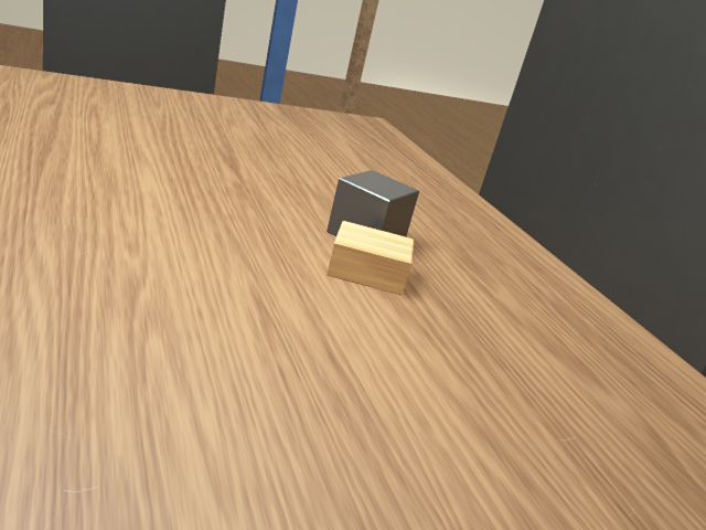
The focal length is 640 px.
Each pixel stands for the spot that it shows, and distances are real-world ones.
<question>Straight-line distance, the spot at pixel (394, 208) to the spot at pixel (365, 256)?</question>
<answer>7.4 cm</answer>
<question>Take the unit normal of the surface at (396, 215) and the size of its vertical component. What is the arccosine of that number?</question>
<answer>90°</answer>
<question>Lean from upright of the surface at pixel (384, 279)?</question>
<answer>0°</answer>
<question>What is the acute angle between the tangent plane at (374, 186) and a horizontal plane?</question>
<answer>0°</answer>
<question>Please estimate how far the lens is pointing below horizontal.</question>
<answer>26°</answer>
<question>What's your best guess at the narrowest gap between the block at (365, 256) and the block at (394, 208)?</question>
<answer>1.1 cm</answer>
